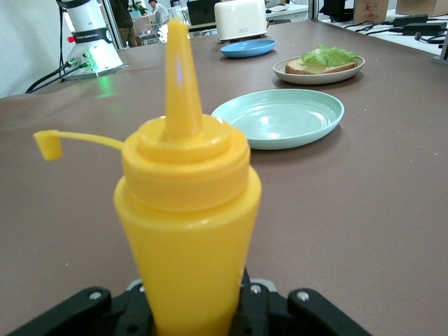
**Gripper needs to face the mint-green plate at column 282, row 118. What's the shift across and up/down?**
Jog 10.4 centimeters right and 10.8 centimeters up.

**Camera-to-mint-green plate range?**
I'd estimate 43.2 centimeters.

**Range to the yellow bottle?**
The camera is 6.5 centimeters from the yellow bottle.

